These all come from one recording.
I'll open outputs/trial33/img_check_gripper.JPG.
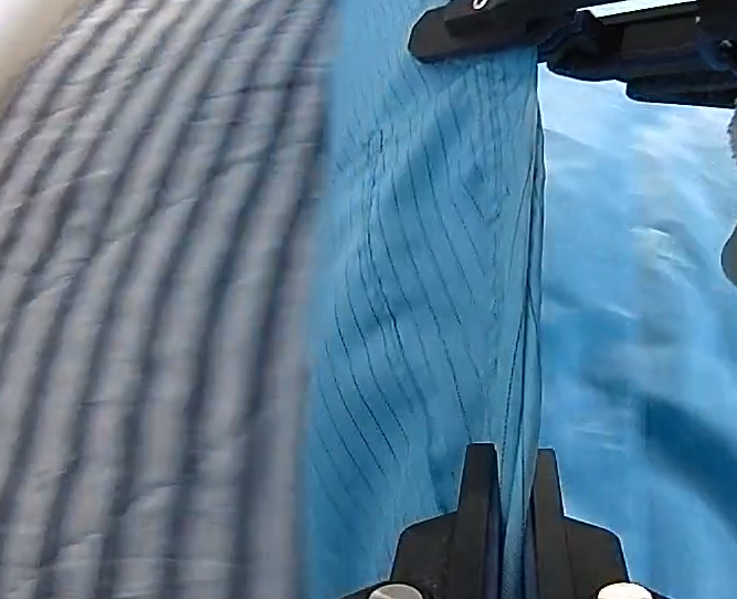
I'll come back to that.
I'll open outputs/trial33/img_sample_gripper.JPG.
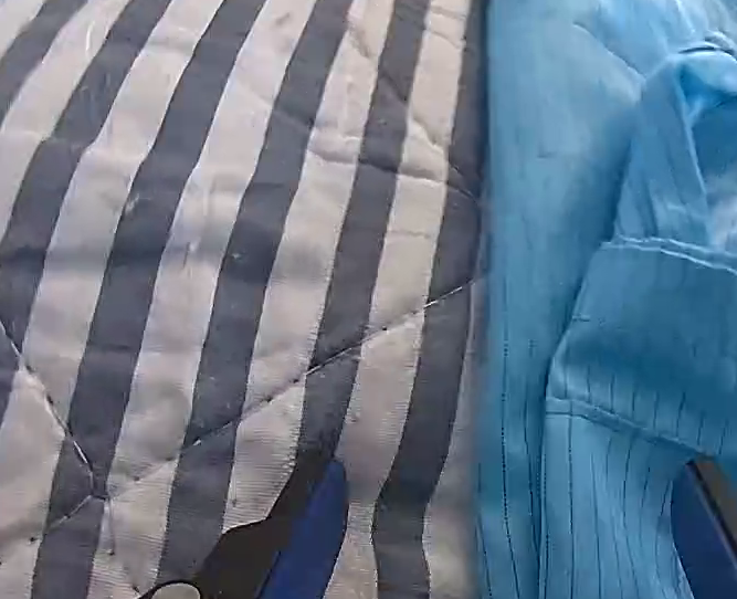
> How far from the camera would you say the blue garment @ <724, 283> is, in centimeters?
13.2
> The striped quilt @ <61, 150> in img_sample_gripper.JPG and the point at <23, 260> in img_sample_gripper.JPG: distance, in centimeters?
2.6
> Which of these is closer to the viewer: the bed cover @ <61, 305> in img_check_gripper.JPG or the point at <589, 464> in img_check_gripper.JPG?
point at <589, 464> in img_check_gripper.JPG
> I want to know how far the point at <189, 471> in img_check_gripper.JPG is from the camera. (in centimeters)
21.9
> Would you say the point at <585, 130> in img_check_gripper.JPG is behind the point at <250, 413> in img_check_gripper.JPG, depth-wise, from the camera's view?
Yes.
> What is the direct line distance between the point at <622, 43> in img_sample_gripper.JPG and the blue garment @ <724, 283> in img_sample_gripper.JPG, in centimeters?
8.5
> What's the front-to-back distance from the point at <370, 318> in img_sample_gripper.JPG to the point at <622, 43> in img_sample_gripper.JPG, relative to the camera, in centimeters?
3.8
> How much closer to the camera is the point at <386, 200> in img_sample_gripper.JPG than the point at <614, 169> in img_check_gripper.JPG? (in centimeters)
11.5
